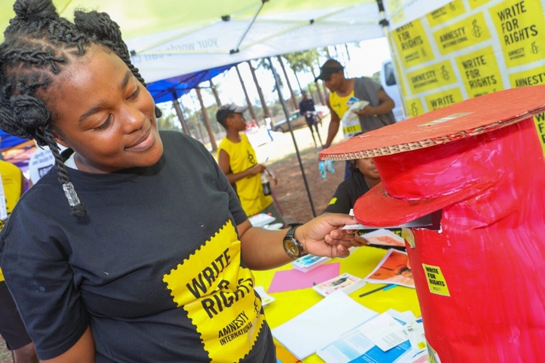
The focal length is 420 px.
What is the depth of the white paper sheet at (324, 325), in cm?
153.3
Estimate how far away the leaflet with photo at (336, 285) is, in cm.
178.4
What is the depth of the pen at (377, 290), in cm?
166.6
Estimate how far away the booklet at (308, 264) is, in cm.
209.0
